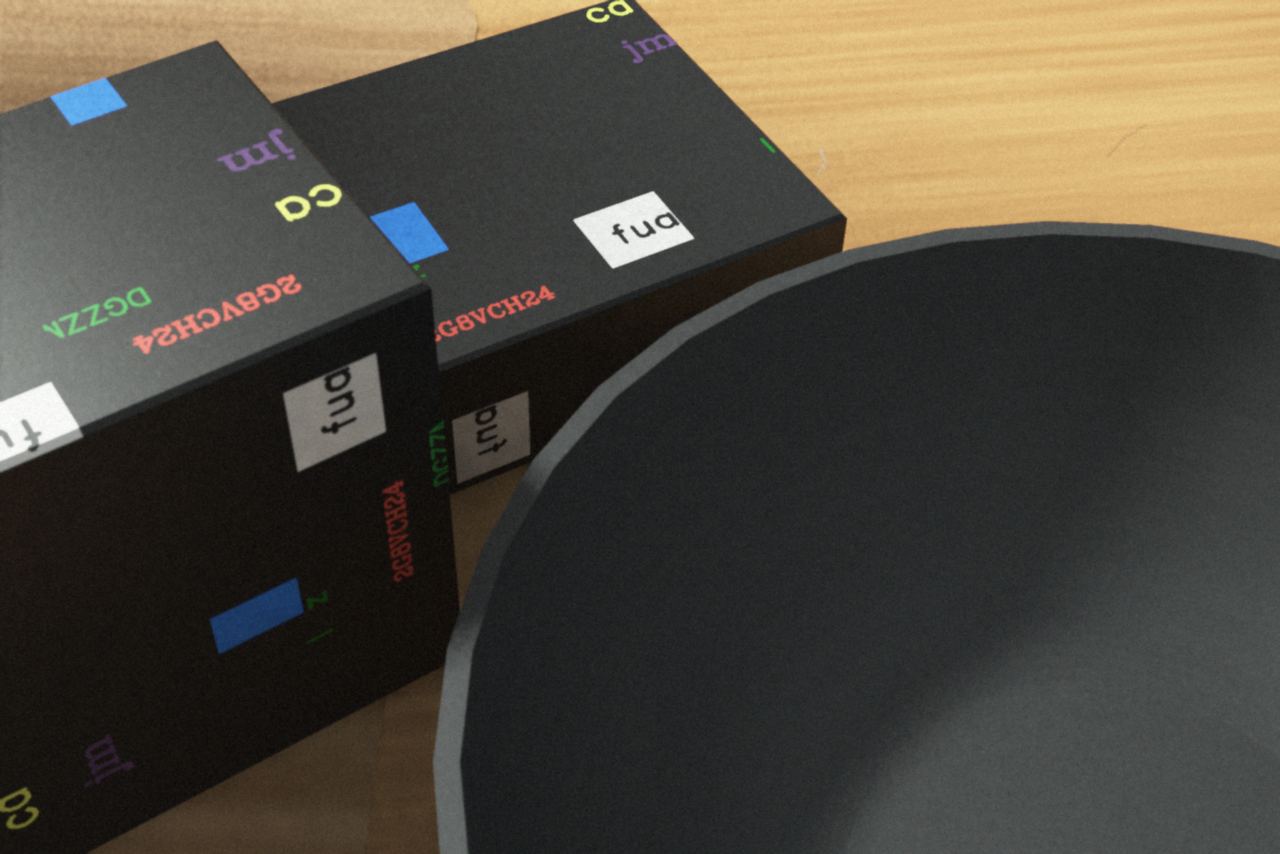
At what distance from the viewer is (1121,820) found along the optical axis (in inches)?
9.66

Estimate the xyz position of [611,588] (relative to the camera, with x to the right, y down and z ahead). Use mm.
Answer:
(-4, 22, 236)

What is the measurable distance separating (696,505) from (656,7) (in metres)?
0.171

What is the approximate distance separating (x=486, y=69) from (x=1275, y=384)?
0.147m

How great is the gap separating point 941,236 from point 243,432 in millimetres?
110

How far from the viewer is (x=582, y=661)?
229 mm

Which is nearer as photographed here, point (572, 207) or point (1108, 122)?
point (572, 207)

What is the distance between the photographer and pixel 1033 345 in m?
0.266

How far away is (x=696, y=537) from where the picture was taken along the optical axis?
0.248 meters

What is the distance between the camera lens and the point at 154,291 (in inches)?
8.10

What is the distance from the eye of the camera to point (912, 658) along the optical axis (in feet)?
0.858

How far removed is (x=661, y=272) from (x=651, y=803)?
0.090 metres

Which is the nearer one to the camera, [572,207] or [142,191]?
[142,191]

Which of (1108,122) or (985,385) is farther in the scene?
(1108,122)

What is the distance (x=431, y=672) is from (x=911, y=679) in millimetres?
73

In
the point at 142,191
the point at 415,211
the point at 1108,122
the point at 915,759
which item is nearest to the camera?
the point at 142,191

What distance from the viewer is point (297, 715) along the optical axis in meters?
0.249

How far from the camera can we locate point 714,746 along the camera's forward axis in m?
0.242

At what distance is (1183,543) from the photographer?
26.7 centimetres

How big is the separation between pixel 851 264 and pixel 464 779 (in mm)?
100

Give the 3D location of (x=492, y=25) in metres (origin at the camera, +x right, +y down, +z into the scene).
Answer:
(-0.032, -0.087, 0.378)

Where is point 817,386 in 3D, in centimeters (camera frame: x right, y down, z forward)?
(2.6, -0.6, 25.8)

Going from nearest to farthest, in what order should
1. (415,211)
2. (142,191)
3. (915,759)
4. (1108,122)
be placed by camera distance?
(142,191)
(915,759)
(415,211)
(1108,122)
